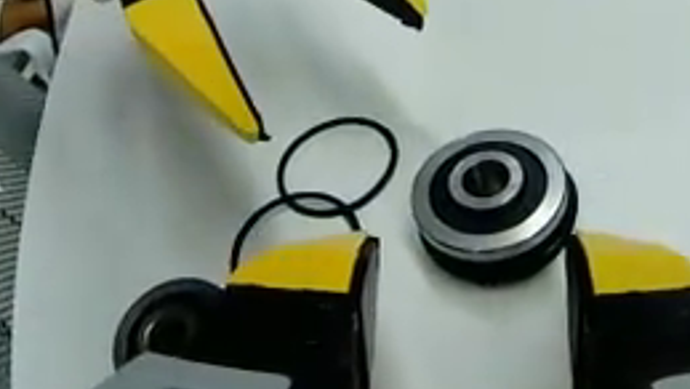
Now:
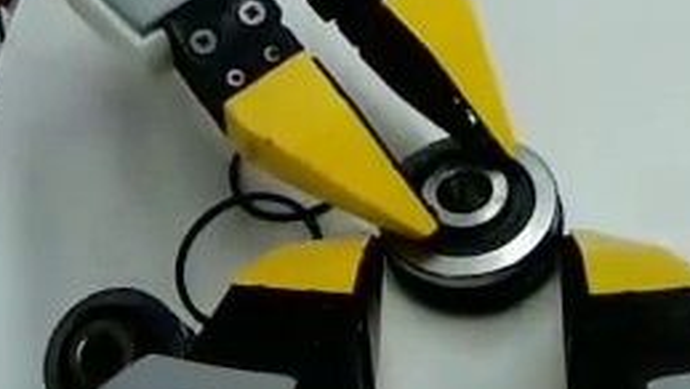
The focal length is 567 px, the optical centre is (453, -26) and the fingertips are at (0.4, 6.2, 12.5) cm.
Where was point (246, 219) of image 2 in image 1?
[292, 216]
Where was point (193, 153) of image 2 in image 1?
[241, 156]
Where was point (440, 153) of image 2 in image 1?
[468, 145]
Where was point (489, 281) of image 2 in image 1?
[508, 255]
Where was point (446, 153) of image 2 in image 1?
[472, 145]
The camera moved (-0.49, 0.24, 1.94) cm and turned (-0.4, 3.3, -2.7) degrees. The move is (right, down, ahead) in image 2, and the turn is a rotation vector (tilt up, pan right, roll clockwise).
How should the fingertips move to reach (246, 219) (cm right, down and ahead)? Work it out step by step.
Same point in image 1: (292, 216)
Lens distortion: too large to triangulate
Estimated depth ≈ 14.2 cm
Right of the camera ≈ -5.8 cm
Down from the camera ≈ 6.9 cm
Offset = (right, down, depth) - fingertips = (-5.8, 6.9, 14.2) - (0.4, 6.2, 12.5) = (-6.2, 0.7, 1.7) cm
Is that point where the fingertips would close? no
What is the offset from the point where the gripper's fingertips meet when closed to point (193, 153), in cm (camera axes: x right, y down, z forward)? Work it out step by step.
Same point in image 1: (241, 156)
Lens distortion: too large to triangulate
Estimated depth ≈ 16.6 cm
Right of the camera ≈ -8.6 cm
Down from the camera ≈ 5.9 cm
Offset = (right, down, depth) - fingertips = (-8.6, 5.9, 16.6) - (0.4, 6.2, 12.5) = (-9.0, -0.3, 4.1) cm
Is that point where the fingertips would close? no
